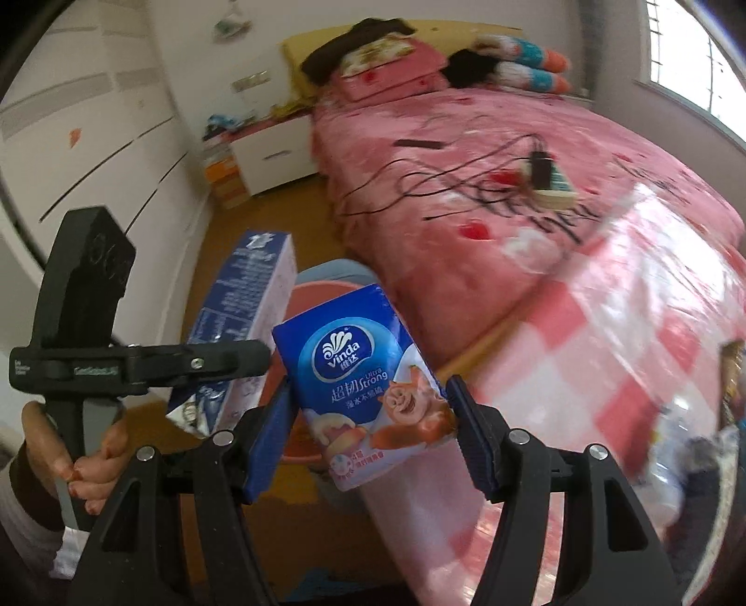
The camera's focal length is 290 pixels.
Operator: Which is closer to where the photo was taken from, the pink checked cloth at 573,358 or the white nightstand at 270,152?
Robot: the pink checked cloth
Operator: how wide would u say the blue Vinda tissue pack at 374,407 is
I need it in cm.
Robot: about 5.0 centimeters
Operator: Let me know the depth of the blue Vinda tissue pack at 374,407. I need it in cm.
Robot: about 9.7 centimeters
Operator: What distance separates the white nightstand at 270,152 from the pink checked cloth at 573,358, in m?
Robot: about 1.773 meters
